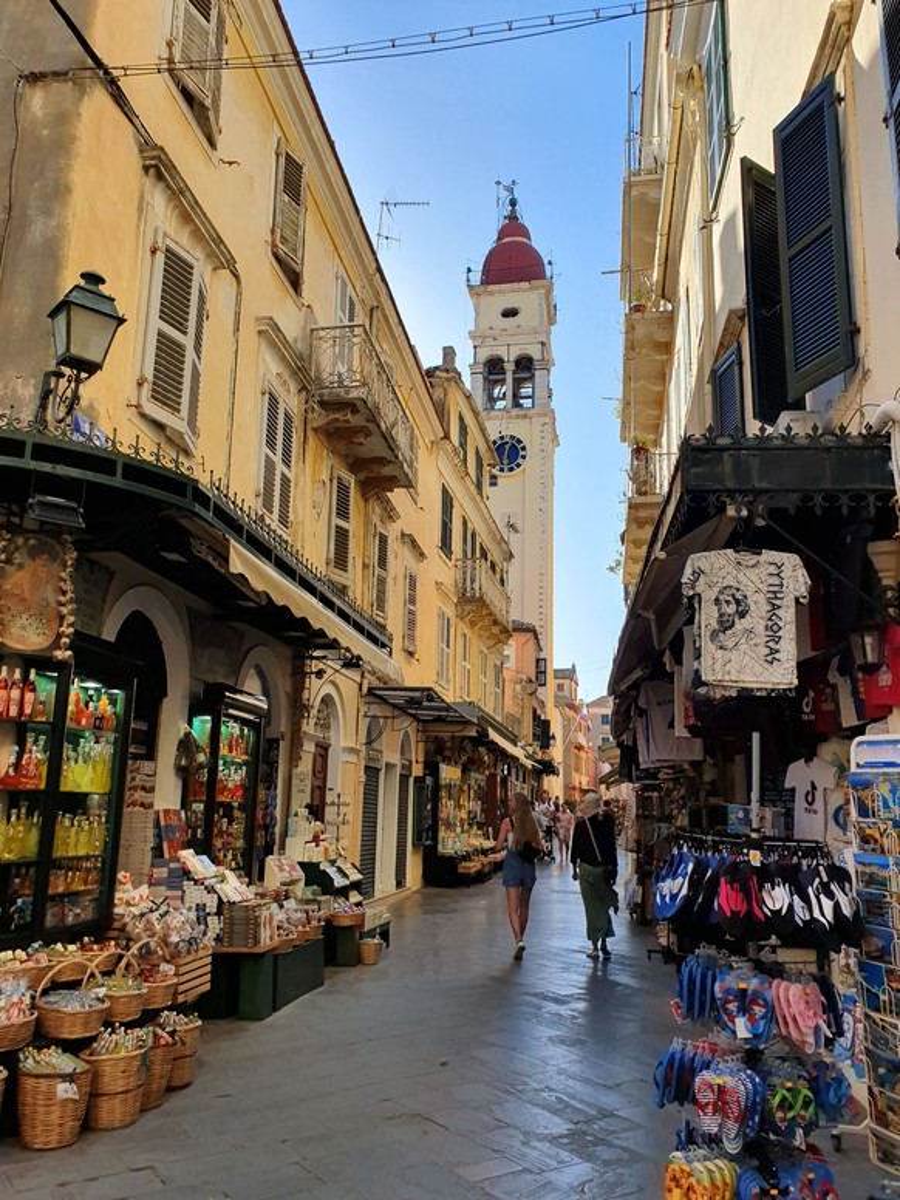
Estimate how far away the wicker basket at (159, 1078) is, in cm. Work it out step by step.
Edges: (160, 1044), (149, 1111)
Physical span ≈ 38.2 cm
Apparent span = √((160 − 149)² + (1111 − 1044)²) = 68 px
Focal length ≈ 910 px
Distance from the camera = focal length × physical span / apparent span = 910 × 38.2 / 68 = 511.2 cm
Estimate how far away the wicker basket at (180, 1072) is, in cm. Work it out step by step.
Edges: (195, 1052), (168, 1091)
Physical span ≈ 27.7 cm
Apparent span = √((195 − 168)² + (1091 − 1052)²) = 47 px
Distance from the camera = focal length × physical span / apparent span = 910 × 27.7 / 47 = 536.3 cm
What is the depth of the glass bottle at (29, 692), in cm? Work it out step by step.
Edges: (31, 669), (27, 720)
Physical span ≈ 31.3 cm
Apparent span = √((31 − 27)² + (720 − 669)²) = 51 px
Distance from the camera = focal length × physical span / apparent span = 910 × 31.3 / 51 = 558.5 cm
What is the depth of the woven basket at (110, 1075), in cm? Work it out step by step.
Edges: (82, 1056), (145, 1056)
Physical span ≈ 32.9 cm
Apparent span = 145 − 82 = 63 px
Distance from the camera = focal length × physical span / apparent span = 910 × 32.9 / 63 = 475.2 cm
